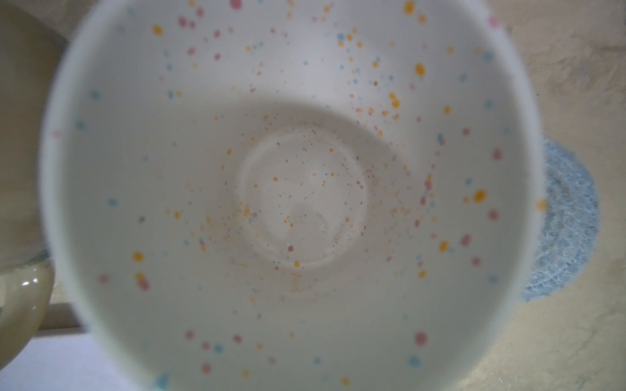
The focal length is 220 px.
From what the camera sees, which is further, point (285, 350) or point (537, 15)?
point (537, 15)

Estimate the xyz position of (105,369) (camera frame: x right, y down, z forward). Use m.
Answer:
(-0.128, 0.104, 0.138)

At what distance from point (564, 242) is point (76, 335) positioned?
318 millimetres

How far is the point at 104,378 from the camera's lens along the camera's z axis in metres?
0.138

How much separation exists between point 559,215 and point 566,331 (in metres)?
0.079

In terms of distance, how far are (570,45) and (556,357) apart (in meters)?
0.203

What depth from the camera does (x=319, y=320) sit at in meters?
0.065

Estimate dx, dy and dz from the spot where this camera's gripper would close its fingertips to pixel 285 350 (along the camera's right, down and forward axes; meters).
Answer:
(-0.005, -0.016, -0.042)

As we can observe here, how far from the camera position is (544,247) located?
146 millimetres

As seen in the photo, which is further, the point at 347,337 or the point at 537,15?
the point at 537,15

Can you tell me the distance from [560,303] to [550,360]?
0.038 m

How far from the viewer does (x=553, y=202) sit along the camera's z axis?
0.477 feet

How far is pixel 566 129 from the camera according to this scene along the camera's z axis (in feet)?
0.500

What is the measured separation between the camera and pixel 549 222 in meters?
0.146

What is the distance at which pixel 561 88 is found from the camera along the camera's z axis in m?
0.152

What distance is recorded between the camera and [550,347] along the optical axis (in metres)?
0.154

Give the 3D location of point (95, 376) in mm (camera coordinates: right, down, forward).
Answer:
(-134, 108, 138)

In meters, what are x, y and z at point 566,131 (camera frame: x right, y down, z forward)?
(0.178, -0.040, 0.152)

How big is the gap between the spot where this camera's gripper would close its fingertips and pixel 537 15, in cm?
23.4

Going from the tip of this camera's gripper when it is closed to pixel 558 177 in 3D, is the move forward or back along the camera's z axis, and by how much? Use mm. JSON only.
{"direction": "forward", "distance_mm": 51}

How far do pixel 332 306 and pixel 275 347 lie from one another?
2.4 cm

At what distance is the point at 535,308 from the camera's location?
0.153 m

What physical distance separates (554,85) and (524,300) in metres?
0.141
